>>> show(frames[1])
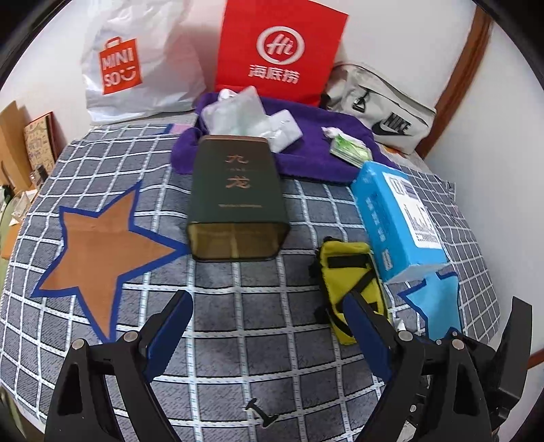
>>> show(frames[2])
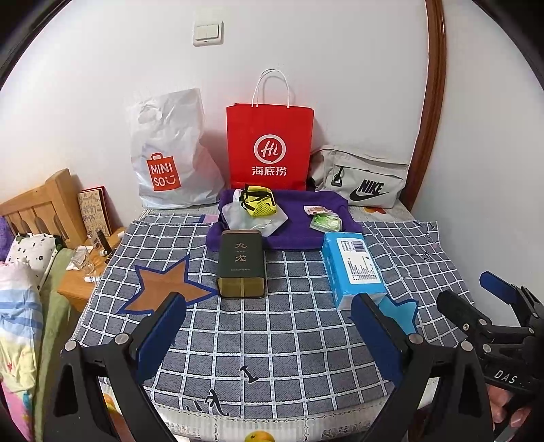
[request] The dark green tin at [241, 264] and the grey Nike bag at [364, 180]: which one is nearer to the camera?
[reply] The dark green tin
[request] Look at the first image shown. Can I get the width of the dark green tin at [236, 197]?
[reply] Approx. 7.5 centimeters
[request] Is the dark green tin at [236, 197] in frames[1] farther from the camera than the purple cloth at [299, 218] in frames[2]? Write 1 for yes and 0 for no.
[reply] 0
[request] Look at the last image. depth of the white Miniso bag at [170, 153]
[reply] Approx. 42.6 centimeters
